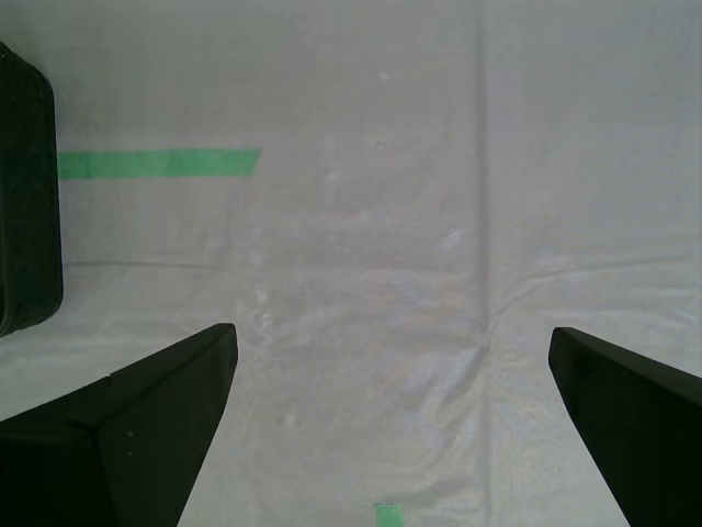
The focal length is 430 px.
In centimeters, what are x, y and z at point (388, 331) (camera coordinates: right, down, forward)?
(2.3, 4.9, 31.7)

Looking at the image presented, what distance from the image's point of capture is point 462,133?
316 millimetres

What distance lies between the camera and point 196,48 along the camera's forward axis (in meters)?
0.301

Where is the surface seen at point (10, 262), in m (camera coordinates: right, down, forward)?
(-0.208, -0.002, 0.251)

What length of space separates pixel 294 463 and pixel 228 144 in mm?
240

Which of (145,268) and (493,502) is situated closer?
(145,268)

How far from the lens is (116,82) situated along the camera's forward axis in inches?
11.73

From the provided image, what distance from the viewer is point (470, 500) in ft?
1.076

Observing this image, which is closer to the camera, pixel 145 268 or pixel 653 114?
pixel 145 268

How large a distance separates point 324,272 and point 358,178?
7.3 centimetres

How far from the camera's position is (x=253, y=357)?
12.19 inches

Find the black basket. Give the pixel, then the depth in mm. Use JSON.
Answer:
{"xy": [25, 199], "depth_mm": 265}

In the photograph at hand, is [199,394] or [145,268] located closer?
[199,394]

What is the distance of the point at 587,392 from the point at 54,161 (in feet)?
1.127

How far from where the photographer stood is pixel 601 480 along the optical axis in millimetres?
336

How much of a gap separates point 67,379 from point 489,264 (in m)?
0.319

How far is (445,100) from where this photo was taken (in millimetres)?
314

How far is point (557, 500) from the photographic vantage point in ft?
1.095
